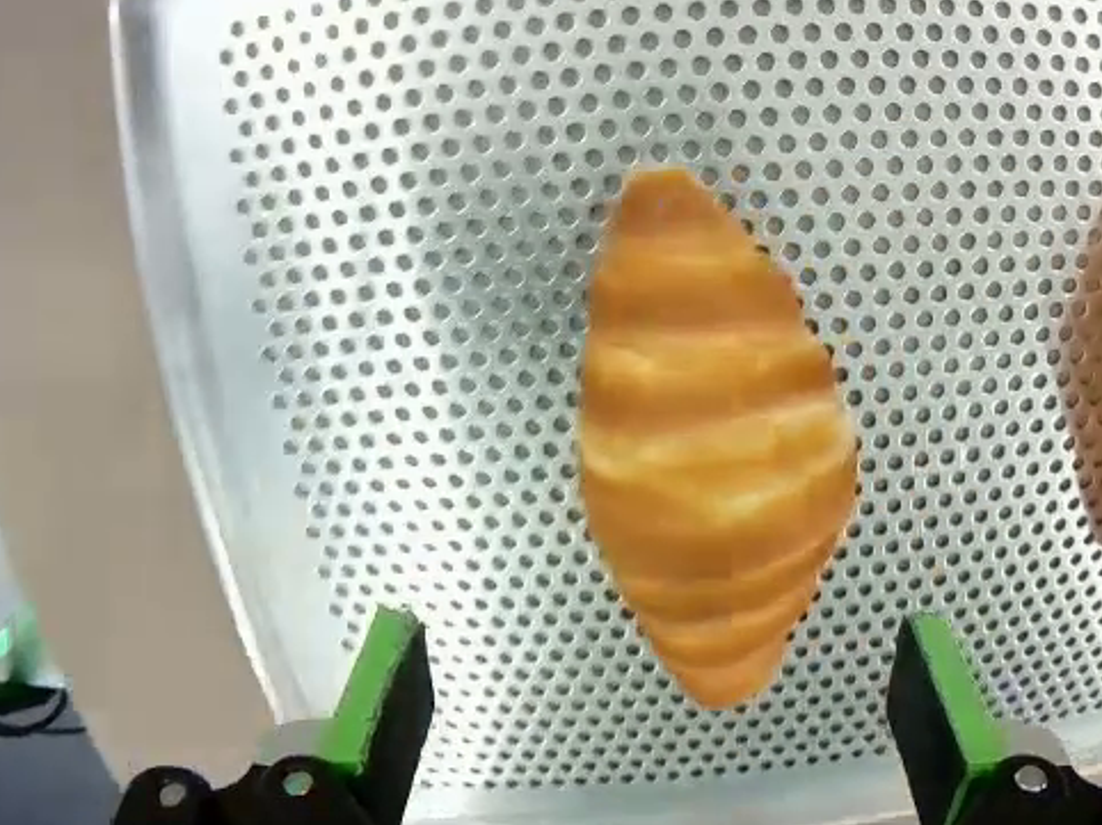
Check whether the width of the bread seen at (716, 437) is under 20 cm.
yes
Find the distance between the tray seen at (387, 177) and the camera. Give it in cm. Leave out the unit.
20
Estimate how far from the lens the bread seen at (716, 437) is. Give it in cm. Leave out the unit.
18
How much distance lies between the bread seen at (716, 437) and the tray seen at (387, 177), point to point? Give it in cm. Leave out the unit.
11
